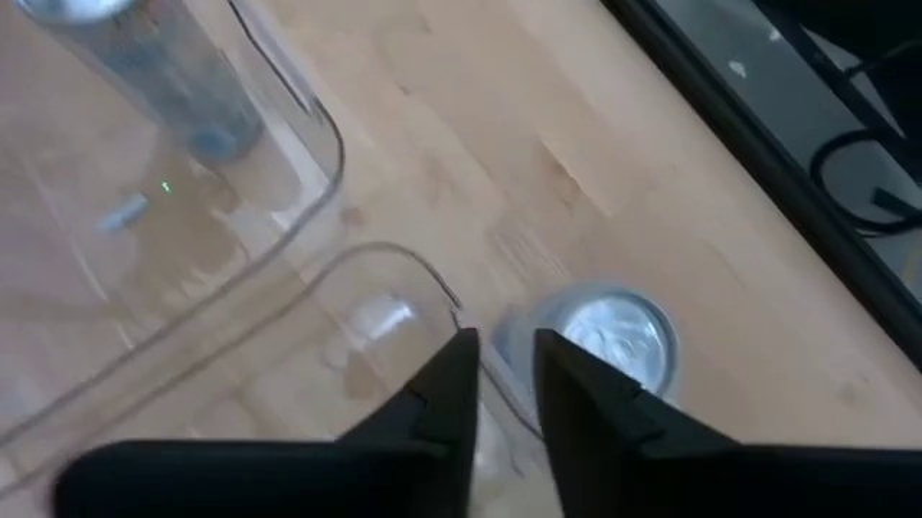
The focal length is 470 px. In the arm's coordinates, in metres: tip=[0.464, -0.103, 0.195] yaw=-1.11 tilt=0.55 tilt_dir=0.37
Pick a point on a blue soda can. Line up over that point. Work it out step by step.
Blue soda can: pixel (141, 42)
Where the gripper would land: (460, 347)
Offset right in the image ≈ -0.138 m
Offset up in the image ≈ 0.120 m
Image right, in the arm's axes = (cos(yaw), sin(yaw)) = (cos(-1.11), sin(-1.11)) = (0.445, -0.896)
Image up, in the arm's axes = (-sin(yaw), cos(yaw)) = (0.896, 0.445)
Move = offset right * image right + offset up * image up = -0.138 * (0.445, -0.896) + 0.120 * (0.896, 0.445) = (0.046, 0.177) m
Target = tip + move = (0.464, -0.103) + (0.046, 0.177) = (0.510, 0.074) m
Distance to move = sqrt(0.046^2 + 0.177^2) = 0.183 m
Lined up to begin with (within 0.02 m)? 0.183 >= 0.02, so no
